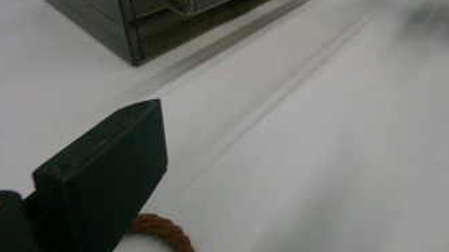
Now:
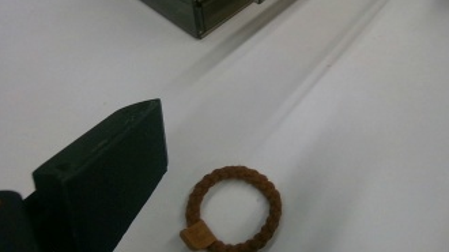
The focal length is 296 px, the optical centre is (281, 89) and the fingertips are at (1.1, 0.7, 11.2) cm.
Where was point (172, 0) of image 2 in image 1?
[104, 21]
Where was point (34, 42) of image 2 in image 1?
out of view
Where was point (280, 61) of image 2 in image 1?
[225, 93]
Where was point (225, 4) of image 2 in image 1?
[170, 34]
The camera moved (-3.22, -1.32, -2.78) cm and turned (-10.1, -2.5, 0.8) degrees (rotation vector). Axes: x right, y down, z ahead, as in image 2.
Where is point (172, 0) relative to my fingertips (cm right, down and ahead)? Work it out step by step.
In image 1: (104, 21)
Lens distortion: small
Without the rotation = (104, 21) rotated by (10.1, 2.5, -0.8) degrees = (110, -32)
Parallax in x = 110 - 172 = -62 px
Pixels from centre = 110 - 281 = -171 px
Depth = (focal length * move right - pixels from centre * move ahead) / parallax = (296 * (-3.22) - (-171) * (-2.78)) / (-62) = (-953.12 - 475.38) / (-62) = -1428.5 / (-62) = 23.0 cm
Right of the camera = (x - centre x) * depth / focal length = (172 - 281) * 23.0 / 296 = -8.5 cm
Down from the camera = (y - centre y) * depth / focal length = (0 - 89) * 23.0 / 296 = -6.9 cm
From the fingertips = (right, down, depth) - fingertips = (-8.5, -6.9, 23.0) - (1.1, 0.7, 11.2) = (-9.6, -7.6, 11.8) cm
If I closed now, would that point be between the fingertips? no
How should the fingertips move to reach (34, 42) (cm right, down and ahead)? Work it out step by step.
In image 1: out of view, so can't triangulate
Depth by eye ≈ 22.8 cm
Right of the camera ≈ -19.3 cm
Down from the camera ≈ -3.6 cm
From the fingertips = (right, down, depth) - fingertips = (-19.3, -3.6, 22.8) - (1.1, 0.7, 11.2) = (-20.4, -4.3, 11.6) cm
If I closed now, would that point be between the fingertips? no
